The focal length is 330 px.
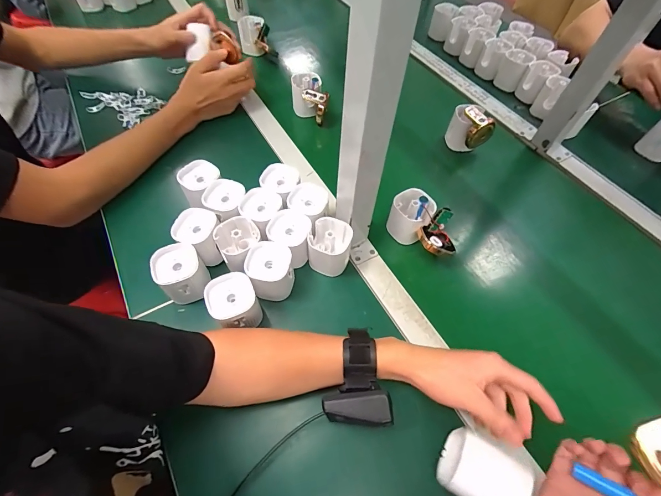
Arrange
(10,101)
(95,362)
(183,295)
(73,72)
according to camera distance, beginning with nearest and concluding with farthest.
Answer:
(95,362) < (183,295) < (73,72) < (10,101)

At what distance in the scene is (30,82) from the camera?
35.28 inches

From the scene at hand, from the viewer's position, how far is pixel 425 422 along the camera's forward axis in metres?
0.366

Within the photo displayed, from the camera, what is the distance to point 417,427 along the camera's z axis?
365 mm

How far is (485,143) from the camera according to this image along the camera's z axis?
637 mm

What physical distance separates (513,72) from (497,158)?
22.4cm

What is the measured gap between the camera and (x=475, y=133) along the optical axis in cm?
57.7

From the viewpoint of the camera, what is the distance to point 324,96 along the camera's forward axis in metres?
0.615

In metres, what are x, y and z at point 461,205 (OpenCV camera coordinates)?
(0.258, -0.085, 0.649)

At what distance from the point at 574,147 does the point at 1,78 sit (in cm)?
140.1

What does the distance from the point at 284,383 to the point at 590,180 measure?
0.657 m

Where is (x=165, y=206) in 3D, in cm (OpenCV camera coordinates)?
(-28.4, -7.1, 56.2)

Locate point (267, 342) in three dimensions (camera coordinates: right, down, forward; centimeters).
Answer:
(-6.8, 10.2, 35.4)

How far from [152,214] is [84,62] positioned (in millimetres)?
438

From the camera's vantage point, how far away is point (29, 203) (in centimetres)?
45.8

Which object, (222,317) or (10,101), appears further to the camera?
(10,101)

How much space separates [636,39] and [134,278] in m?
0.815

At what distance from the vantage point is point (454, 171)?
64.1 centimetres

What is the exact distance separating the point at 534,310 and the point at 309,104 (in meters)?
0.664

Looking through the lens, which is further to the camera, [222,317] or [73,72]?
[73,72]

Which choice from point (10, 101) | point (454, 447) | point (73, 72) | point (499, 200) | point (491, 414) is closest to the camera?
point (491, 414)

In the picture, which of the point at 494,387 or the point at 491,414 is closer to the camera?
the point at 491,414

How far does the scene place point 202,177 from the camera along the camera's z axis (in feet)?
1.606
